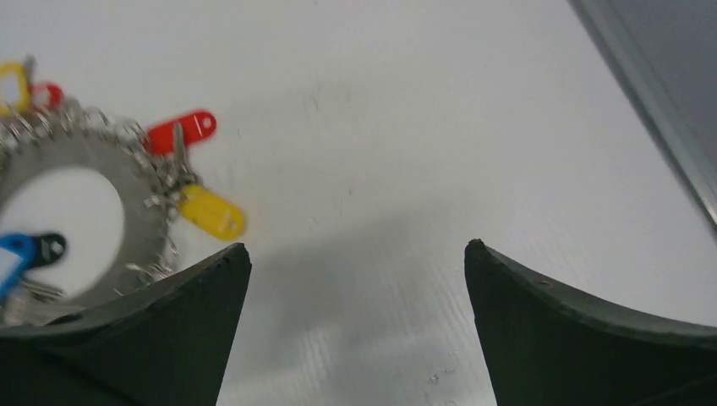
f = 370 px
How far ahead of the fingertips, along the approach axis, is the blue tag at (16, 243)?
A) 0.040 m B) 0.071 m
A
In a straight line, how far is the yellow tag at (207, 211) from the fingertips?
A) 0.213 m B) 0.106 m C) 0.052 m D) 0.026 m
B
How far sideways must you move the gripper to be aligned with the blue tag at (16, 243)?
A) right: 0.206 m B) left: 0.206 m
B
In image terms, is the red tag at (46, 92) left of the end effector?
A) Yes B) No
A
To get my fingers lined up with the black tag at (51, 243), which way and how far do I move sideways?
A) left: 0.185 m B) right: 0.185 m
A
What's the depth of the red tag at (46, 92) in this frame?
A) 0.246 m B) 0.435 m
A
